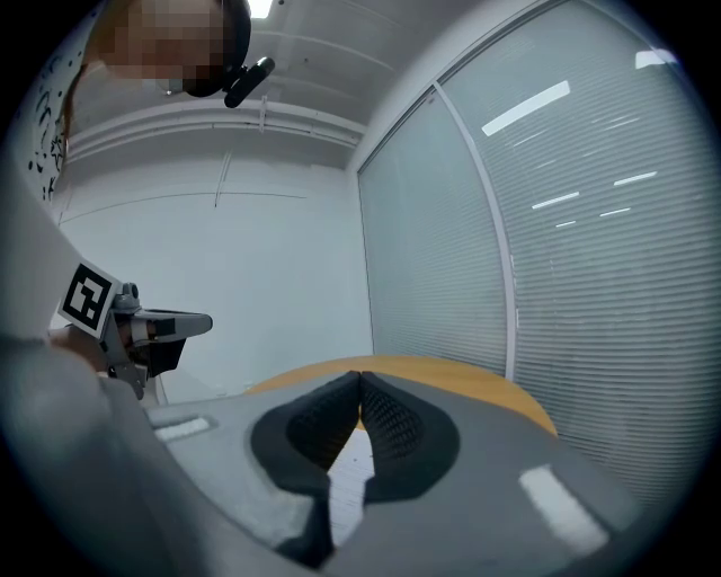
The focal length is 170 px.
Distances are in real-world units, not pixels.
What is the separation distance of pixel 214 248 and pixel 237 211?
41.3 cm

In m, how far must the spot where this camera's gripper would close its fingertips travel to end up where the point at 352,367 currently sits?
0.78

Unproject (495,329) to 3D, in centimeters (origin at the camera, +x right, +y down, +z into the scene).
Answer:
(57.4, 18.2, 61.6)

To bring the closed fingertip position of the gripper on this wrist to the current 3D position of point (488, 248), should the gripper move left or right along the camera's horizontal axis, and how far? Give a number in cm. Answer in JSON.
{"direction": "right", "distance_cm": 56.2}

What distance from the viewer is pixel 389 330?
1278 mm

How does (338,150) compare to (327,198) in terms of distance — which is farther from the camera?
(338,150)

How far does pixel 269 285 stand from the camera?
139.4 cm

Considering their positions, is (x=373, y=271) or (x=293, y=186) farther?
(x=293, y=186)

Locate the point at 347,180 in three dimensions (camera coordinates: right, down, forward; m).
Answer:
(-0.179, -1.290, 1.855)

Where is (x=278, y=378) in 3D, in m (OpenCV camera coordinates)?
(-0.390, 0.424, 0.694)

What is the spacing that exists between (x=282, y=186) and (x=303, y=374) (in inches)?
70.44

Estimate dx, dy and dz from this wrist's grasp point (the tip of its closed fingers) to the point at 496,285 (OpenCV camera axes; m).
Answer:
(0.578, -0.061, 0.510)

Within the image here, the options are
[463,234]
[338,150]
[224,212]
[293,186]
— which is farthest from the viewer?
[338,150]

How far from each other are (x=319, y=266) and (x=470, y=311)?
4.354ft

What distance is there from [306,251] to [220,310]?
94.2cm

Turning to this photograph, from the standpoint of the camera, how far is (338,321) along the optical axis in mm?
1617

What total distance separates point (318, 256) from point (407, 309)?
39.54 inches

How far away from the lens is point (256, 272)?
1353 mm

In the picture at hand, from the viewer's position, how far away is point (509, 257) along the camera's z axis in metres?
0.55

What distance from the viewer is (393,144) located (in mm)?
1136

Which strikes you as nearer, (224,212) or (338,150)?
(224,212)

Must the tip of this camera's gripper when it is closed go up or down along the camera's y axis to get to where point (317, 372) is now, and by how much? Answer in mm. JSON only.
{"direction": "down", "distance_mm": 360}

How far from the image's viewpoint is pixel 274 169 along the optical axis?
1531mm

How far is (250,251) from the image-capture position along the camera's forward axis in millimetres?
1348

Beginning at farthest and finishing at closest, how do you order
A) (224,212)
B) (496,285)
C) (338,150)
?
(338,150) > (224,212) > (496,285)

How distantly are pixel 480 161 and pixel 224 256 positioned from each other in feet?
6.23

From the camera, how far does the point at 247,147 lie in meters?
1.40
